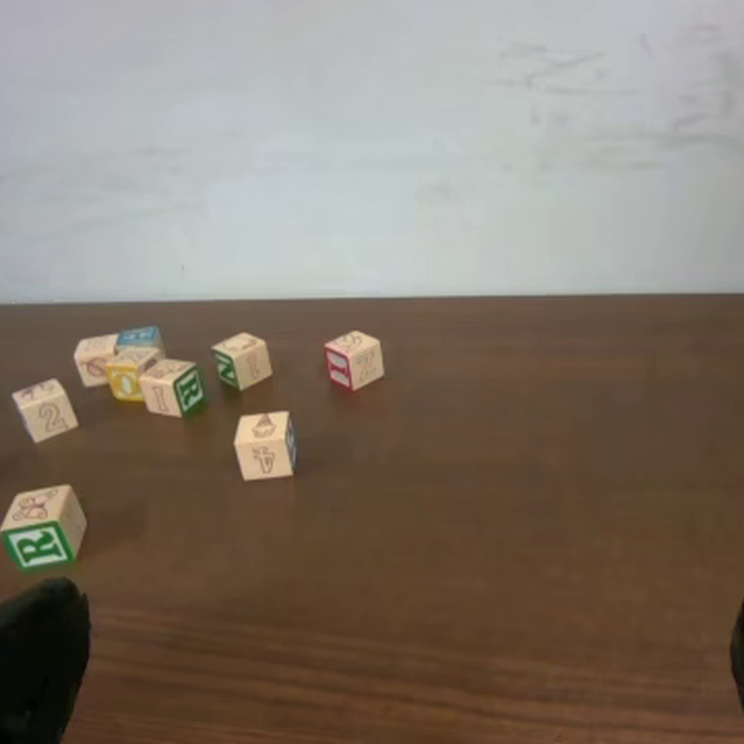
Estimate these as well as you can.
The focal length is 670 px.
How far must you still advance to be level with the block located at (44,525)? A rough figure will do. To be level with the block located at (44,525), the gripper must still advance 21cm.
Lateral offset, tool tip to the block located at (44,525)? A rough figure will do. To be in line with the block located at (44,525), the fingertips should slide 19cm to the left.
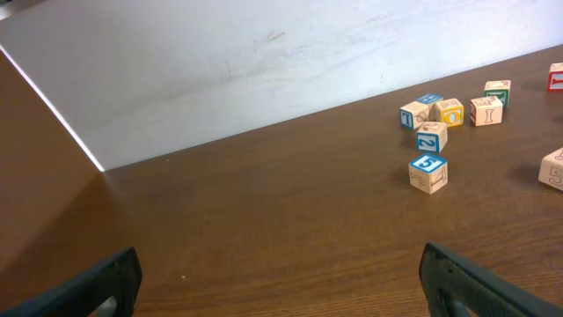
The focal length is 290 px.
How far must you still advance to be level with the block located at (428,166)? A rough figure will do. To be level with the block located at (428,166), the gripper must still advance 21cm.
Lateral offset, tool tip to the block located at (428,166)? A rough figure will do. To be in line with the block located at (428,166), the fingertips should slide 16cm to the right.
